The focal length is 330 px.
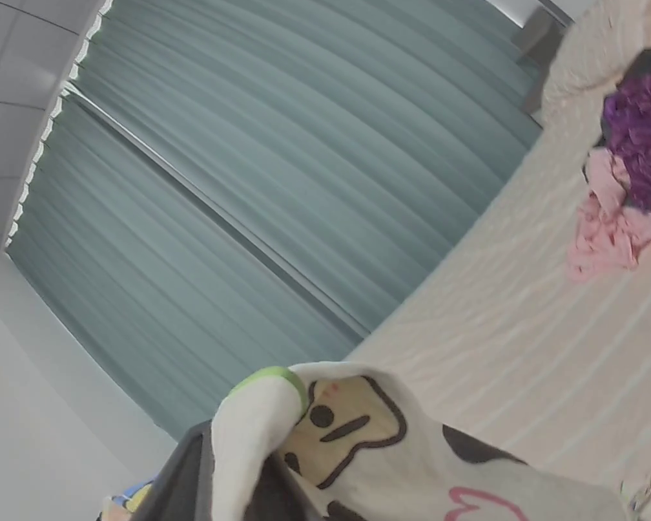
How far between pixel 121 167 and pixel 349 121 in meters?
1.405

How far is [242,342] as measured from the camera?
6.335ft

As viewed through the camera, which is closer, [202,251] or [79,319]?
[202,251]

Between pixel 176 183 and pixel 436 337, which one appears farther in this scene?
pixel 176 183

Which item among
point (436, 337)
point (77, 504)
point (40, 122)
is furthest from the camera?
point (40, 122)

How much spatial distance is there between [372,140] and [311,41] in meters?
0.605

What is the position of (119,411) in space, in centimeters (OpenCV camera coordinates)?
(-140.6, 112.5, 196.7)

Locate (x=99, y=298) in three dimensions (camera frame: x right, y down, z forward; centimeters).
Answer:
(-157.4, 29.1, 199.4)

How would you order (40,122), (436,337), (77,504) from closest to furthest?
(436,337), (77,504), (40,122)

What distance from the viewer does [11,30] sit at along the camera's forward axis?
1086 millimetres

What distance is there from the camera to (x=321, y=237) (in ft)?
5.766

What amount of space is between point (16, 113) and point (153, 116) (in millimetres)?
1049

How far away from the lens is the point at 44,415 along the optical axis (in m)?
1.696

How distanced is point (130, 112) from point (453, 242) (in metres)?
1.972

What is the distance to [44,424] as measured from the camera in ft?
5.554

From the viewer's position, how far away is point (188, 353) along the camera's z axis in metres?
1.993

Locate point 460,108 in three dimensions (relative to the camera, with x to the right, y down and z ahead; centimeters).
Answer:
(69.0, -71.3, 157.8)

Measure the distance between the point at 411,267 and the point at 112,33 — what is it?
2.330 metres

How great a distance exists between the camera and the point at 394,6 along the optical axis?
1497mm

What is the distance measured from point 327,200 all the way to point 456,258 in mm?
719

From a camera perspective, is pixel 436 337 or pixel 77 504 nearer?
pixel 436 337

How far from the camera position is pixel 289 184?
171.8 cm

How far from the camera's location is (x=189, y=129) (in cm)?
169.6
